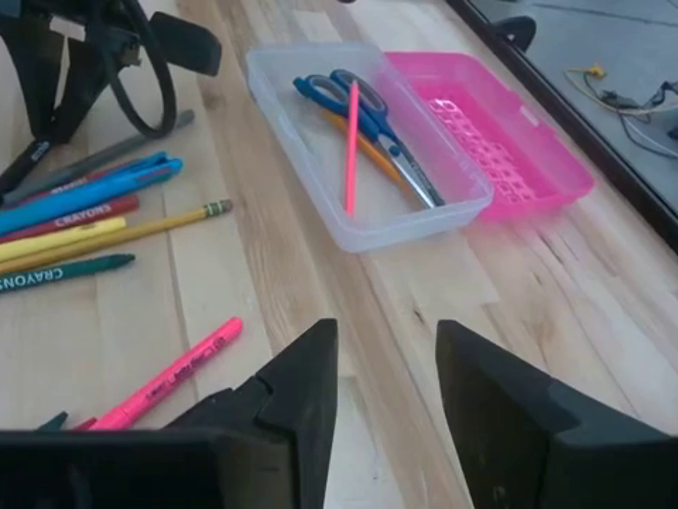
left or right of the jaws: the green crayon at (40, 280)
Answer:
left
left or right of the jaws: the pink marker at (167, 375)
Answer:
left
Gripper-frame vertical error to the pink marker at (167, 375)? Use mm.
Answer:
80 mm down
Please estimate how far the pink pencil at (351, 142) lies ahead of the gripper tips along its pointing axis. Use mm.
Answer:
289 mm
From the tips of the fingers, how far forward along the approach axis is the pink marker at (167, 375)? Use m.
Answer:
0.099 m
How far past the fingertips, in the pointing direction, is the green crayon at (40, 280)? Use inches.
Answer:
5.2 in
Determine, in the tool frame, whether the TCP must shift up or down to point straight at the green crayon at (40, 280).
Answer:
down
